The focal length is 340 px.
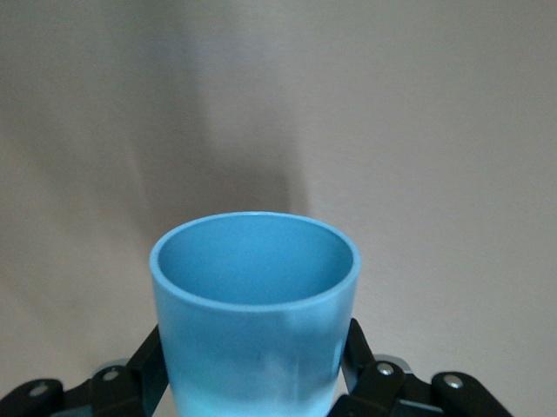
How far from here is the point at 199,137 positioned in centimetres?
19.0

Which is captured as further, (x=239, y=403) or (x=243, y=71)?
(x=243, y=71)

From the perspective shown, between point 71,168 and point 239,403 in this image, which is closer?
point 239,403

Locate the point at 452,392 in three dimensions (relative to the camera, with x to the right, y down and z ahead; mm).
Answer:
(50, 53, 96)

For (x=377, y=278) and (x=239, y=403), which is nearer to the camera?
(x=239, y=403)

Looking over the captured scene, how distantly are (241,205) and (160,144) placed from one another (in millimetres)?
57

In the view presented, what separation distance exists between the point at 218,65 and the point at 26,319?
18.7cm

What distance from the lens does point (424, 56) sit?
0.190 m

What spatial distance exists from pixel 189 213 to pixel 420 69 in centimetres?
15.5

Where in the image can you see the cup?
(254, 305)

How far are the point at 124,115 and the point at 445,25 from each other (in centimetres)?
18.7

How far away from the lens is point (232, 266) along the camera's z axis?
0.539ft

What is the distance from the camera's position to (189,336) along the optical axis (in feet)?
0.350

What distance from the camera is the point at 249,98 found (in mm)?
187

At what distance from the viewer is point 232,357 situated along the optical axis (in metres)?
0.105

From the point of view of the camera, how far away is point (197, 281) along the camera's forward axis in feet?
0.513

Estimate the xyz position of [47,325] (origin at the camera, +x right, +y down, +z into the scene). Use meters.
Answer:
(-0.140, 0.070, 0.201)

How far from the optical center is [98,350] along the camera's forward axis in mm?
206
